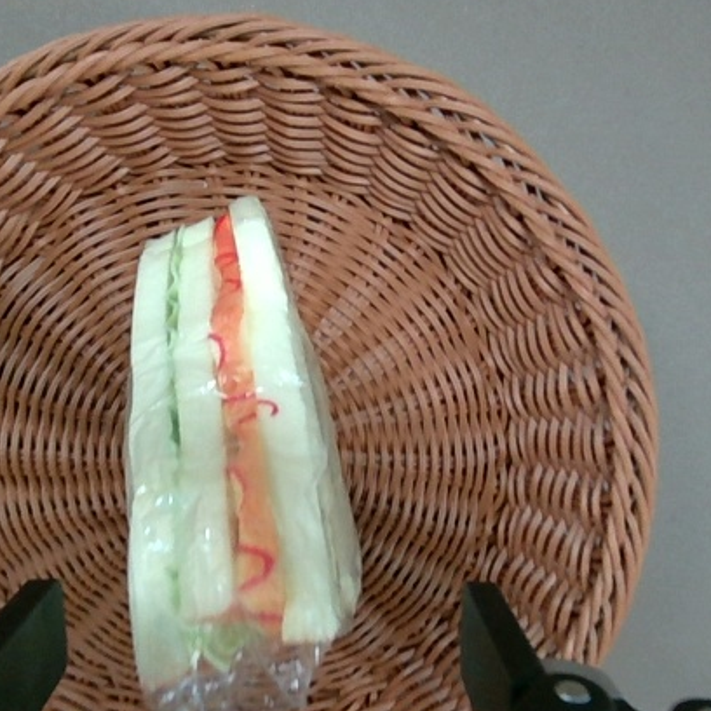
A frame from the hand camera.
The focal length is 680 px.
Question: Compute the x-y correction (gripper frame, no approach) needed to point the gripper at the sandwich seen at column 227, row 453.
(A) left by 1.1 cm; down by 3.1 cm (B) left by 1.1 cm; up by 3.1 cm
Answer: B

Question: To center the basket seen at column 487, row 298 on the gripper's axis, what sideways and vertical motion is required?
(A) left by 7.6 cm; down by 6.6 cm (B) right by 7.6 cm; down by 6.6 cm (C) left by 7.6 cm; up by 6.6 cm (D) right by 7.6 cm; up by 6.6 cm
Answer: D

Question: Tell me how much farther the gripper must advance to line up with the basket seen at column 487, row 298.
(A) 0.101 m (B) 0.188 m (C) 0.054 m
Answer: A

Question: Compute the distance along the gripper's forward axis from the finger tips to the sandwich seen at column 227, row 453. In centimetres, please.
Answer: 1.3 cm.

